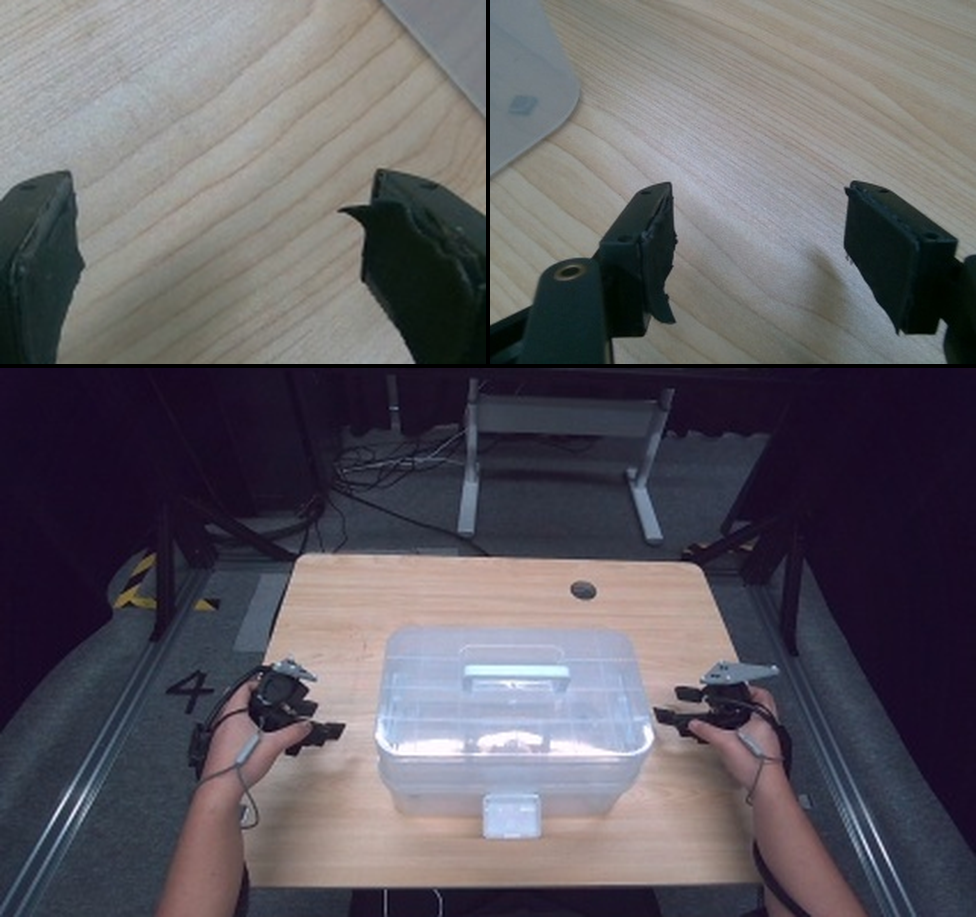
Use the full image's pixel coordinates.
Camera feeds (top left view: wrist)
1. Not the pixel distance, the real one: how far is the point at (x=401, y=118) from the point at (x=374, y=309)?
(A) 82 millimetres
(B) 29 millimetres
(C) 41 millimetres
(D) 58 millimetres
D
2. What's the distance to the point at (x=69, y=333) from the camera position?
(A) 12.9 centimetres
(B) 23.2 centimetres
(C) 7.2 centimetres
A
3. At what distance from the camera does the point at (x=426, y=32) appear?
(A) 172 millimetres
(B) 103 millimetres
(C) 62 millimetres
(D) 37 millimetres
A
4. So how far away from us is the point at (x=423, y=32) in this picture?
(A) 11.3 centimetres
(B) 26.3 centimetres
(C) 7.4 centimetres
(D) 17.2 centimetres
D
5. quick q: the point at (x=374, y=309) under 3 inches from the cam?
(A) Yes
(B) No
B
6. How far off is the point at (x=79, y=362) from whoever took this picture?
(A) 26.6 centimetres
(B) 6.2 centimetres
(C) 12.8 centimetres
C
